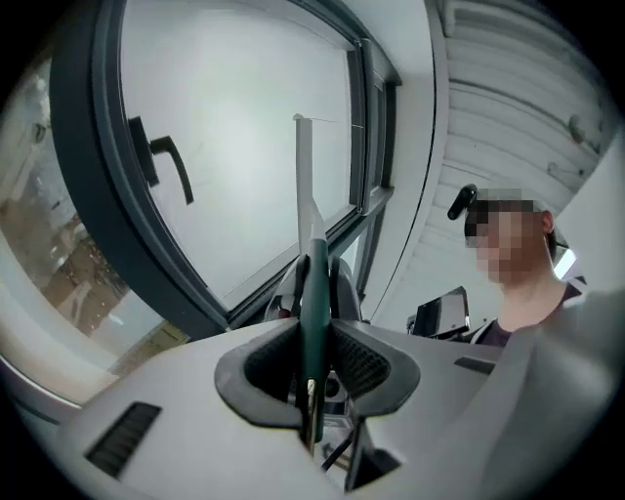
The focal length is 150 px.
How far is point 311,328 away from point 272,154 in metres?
0.431

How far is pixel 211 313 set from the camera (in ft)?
0.893

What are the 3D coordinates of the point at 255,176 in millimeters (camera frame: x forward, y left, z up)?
(351, 161, 189)

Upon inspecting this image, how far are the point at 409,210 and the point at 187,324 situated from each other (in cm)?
166.9

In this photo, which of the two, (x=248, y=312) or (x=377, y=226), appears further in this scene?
(x=377, y=226)

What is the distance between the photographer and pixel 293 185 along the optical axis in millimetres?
466

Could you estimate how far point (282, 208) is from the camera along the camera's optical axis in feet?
1.544

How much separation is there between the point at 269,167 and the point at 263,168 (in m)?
0.020

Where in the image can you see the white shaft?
(305,186)

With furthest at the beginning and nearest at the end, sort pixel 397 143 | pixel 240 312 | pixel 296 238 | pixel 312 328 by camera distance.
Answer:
pixel 397 143
pixel 296 238
pixel 240 312
pixel 312 328

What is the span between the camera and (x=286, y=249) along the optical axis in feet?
1.788

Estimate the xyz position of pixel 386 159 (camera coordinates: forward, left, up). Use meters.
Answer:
(1.127, -0.621, 0.786)

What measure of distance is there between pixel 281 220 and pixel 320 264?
1.307ft

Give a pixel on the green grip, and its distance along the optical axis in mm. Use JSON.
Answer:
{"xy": [315, 321], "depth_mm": 95}

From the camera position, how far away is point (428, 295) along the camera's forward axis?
1.810 m

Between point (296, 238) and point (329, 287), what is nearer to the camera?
point (329, 287)

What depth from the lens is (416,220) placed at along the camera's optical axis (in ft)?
4.347

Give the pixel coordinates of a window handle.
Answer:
(180, 166)

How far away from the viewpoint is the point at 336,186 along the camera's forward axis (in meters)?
0.666

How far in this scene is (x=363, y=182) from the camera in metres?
0.665

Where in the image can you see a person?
(507, 255)
